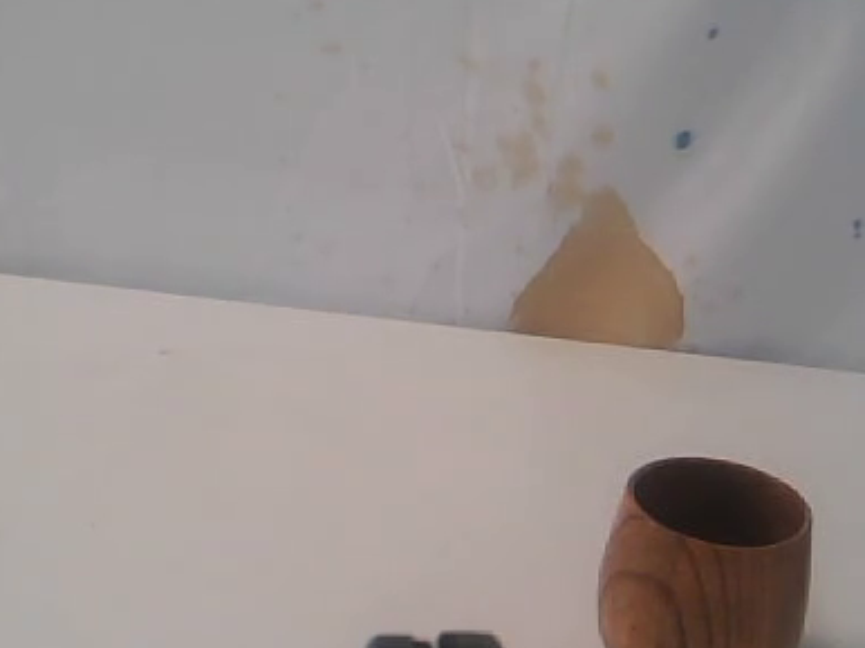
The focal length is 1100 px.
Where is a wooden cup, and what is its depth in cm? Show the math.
Pixel: (709, 550)
Edges: (600, 574), (805, 597)
Size in pixels = sqrt((805 - 600)**2 + (597 - 574)**2) = 206 px
Actual size ~ 5.9 cm
Distance from the camera = focal length * actual size / size in pixels = 1100 * 5.9 / 206 = 31.5 cm
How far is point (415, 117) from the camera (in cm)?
58.4
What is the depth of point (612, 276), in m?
0.605
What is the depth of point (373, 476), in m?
0.467
